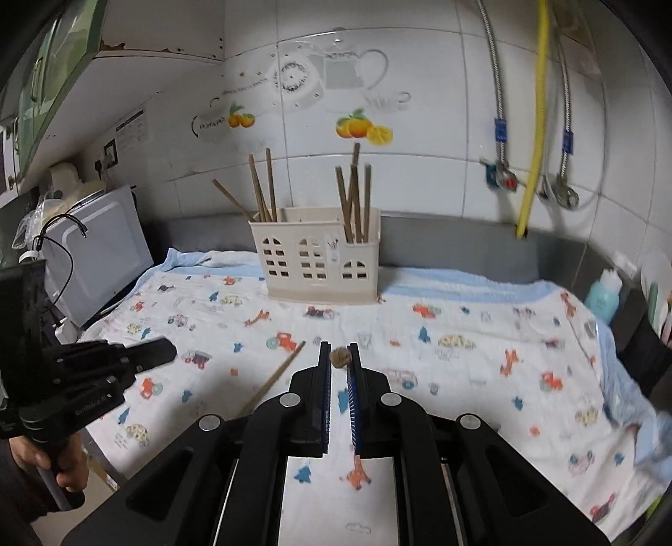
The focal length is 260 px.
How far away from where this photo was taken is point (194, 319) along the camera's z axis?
15.97 inches

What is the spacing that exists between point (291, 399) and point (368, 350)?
0.872 ft

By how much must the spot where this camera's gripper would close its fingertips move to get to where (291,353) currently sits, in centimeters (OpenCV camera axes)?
(-6.1, 5.5, 20.8)

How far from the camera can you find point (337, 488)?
0.185 meters

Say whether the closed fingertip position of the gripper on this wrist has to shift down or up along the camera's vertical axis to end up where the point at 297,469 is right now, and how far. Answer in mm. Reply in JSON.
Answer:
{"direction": "down", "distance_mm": 142}

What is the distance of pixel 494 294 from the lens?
16.13 inches

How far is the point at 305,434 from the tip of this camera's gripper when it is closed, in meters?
0.063

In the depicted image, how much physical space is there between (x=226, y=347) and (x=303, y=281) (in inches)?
6.26

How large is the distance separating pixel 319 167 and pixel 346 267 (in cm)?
20.9

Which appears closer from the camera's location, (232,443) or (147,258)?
(232,443)

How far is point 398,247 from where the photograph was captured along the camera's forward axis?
0.470 m

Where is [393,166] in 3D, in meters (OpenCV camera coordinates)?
(0.102, -0.210, 0.413)

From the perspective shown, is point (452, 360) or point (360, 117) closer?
point (452, 360)

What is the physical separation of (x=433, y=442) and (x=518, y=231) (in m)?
0.478

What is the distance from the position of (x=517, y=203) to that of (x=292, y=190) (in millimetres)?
442

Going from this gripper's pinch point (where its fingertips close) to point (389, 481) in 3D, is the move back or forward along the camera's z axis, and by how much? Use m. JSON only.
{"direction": "forward", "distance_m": 0.058}

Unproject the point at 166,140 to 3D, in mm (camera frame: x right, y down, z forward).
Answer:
(-422, -360, 466)

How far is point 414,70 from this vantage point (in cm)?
30.4

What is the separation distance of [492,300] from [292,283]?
345 millimetres

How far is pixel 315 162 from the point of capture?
1.451 ft

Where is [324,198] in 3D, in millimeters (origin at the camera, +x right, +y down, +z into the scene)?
(-21, -167, 480)

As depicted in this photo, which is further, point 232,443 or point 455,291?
point 455,291

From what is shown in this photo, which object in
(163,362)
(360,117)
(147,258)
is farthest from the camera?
(147,258)

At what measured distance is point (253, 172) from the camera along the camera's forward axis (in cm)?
38.5

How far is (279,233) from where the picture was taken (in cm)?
36.7

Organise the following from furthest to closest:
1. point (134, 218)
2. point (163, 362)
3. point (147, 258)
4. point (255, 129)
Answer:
point (147, 258) → point (134, 218) → point (255, 129) → point (163, 362)

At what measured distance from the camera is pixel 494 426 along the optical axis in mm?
213
